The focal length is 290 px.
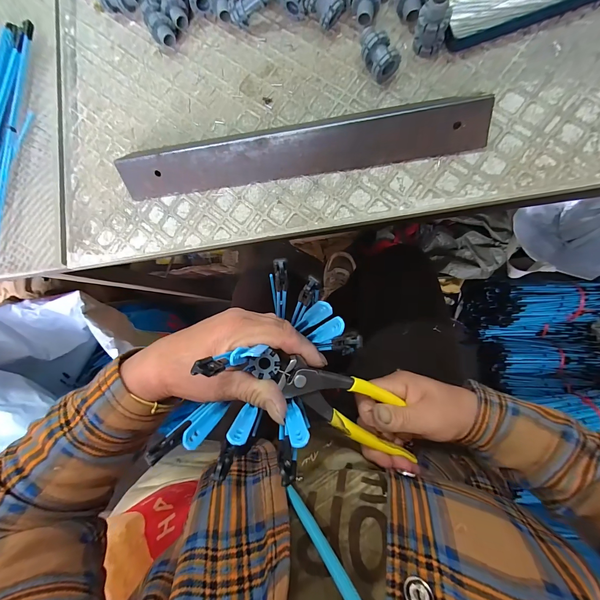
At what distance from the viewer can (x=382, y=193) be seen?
0.248 meters

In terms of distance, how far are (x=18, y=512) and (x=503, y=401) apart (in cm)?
39.2

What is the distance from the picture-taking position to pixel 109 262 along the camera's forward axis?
289 mm

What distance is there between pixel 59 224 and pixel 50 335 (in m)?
0.656

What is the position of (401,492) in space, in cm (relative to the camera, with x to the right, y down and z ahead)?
(7.2, 13.7, 20.6)

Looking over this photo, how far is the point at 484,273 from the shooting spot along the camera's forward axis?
2.527 ft

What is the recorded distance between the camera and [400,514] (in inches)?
7.47

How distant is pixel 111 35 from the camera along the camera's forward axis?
0.306 meters

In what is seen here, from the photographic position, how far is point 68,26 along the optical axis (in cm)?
31.7

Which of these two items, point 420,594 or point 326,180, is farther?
point 326,180

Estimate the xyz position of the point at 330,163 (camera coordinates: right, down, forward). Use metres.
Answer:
(0.027, -0.118, 0.252)

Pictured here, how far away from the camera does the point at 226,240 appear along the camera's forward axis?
270 mm

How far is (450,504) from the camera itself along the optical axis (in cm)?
20.1

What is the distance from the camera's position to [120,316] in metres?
0.698

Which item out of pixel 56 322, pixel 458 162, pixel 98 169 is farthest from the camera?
pixel 56 322

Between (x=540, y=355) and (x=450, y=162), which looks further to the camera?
(x=540, y=355)

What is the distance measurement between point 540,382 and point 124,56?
1.103 m

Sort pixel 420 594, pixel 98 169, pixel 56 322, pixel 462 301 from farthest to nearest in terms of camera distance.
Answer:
pixel 462 301 > pixel 56 322 > pixel 98 169 > pixel 420 594

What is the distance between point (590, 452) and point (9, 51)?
66.1cm

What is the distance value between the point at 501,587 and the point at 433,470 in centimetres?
12.3

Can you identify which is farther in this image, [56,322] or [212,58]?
[56,322]

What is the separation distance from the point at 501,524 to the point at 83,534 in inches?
12.18

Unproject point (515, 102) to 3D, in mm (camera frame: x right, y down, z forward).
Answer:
(174, -159, 234)
